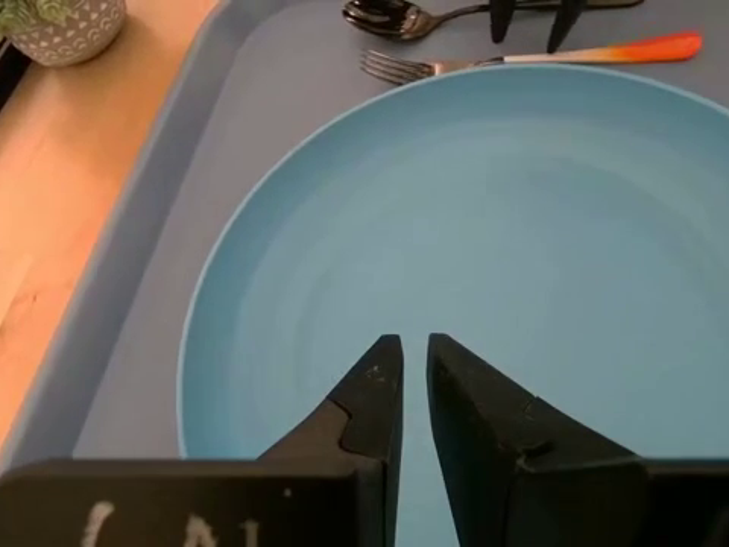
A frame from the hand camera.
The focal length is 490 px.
Less than 10 centimeters between the lens and pixel x=600, y=269? (yes/no) no
Is pixel x=175, y=297 at a shallower depth than pixel x=333, y=432? (yes/no) no
Of pixel x=476, y=102 and pixel x=199, y=137, which one is farther from the camera? pixel x=199, y=137
I'd like the distance from the camera to pixel x=172, y=257. Use centimeters. 27.1
What is the distance between the camera and pixel x=395, y=398 (centimeters)? 7.5
